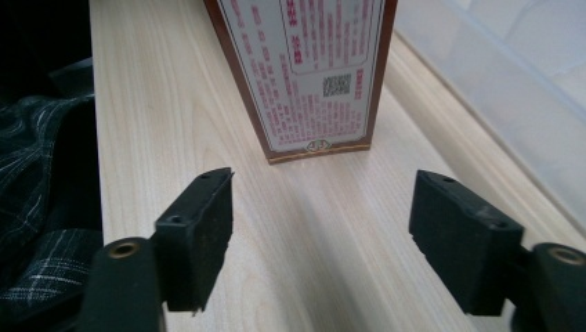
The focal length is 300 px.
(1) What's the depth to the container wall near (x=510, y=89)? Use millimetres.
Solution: The depth is 135 millimetres.
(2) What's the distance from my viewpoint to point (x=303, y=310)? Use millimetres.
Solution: About 135 millimetres from the camera.
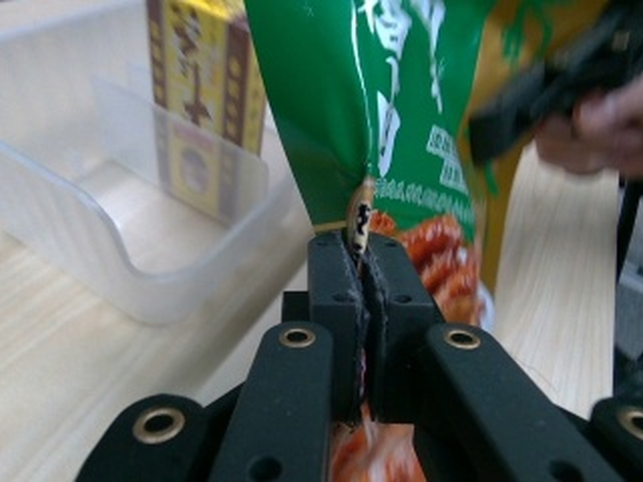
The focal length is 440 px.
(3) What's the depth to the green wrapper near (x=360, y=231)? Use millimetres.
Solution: The depth is 97 millimetres.
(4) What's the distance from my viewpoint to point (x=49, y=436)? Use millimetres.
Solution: About 176 millimetres from the camera.
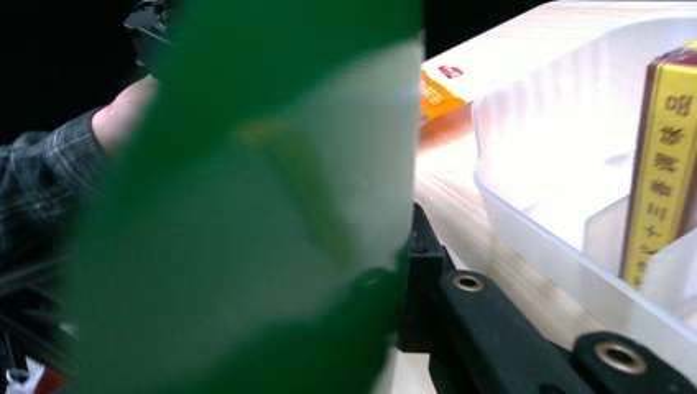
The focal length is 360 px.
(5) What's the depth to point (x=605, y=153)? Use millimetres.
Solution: The depth is 258 millimetres.
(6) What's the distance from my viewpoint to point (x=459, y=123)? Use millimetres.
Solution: About 371 millimetres from the camera.
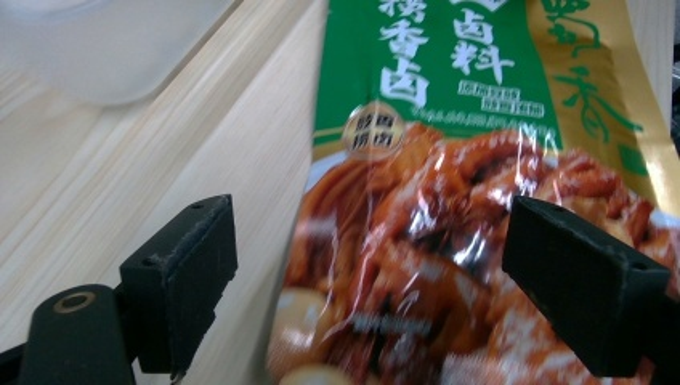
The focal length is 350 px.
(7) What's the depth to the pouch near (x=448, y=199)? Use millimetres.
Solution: The depth is 123 millimetres.
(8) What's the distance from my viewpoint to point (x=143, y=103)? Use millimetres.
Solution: About 146 millimetres from the camera.
